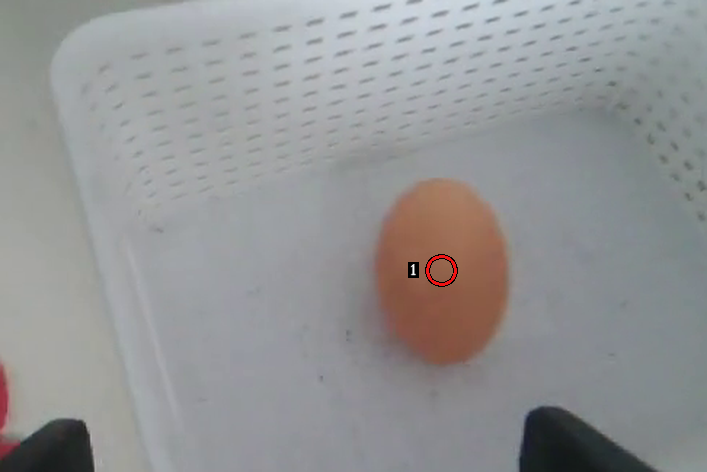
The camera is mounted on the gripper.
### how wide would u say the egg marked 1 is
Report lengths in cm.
4.1 centimetres

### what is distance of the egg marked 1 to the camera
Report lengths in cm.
21.8 centimetres

